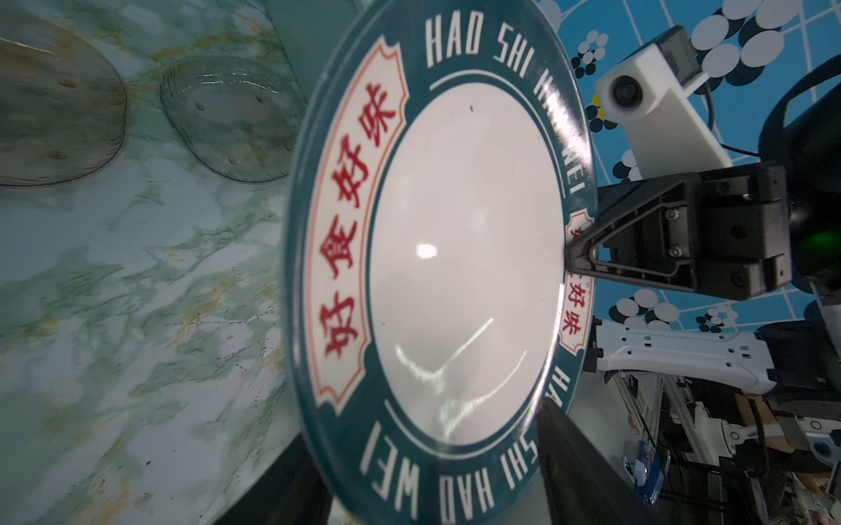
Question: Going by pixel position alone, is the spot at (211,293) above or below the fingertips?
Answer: above

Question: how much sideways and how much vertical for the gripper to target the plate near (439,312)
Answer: right: 0.002 m, then up: 0.020 m

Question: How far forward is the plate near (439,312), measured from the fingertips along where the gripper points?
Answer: ~0.023 m

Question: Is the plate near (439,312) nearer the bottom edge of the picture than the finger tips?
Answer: no

